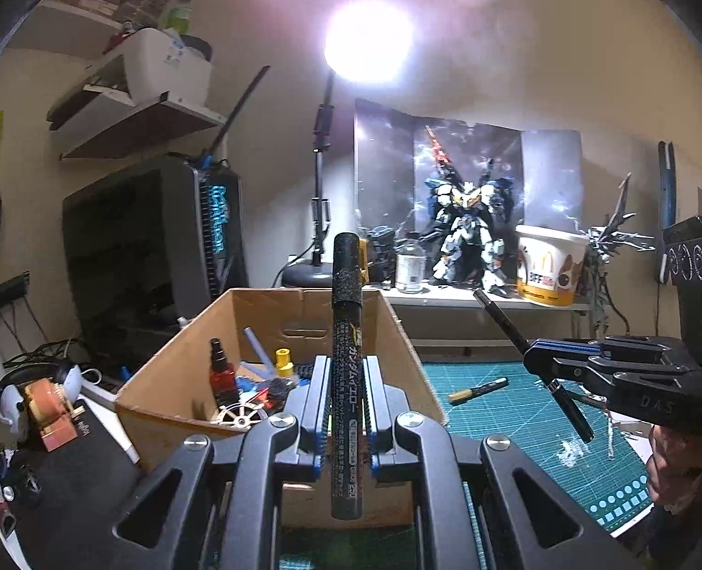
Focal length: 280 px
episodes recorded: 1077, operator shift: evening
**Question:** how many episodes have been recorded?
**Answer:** 1077 episodes

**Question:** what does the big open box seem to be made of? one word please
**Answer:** cardboard

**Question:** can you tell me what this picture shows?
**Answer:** a gripper holds a black pen in front of an open box of odds and ends on a cluttered desk, with a robot figure, a bright lamp and another gripper holding a dark stick-like item nearby.

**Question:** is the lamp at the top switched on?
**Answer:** yes, it's on

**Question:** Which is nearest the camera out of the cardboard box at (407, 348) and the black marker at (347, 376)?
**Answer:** the black marker

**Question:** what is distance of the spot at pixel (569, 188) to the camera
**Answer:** ~49.2 centimeters

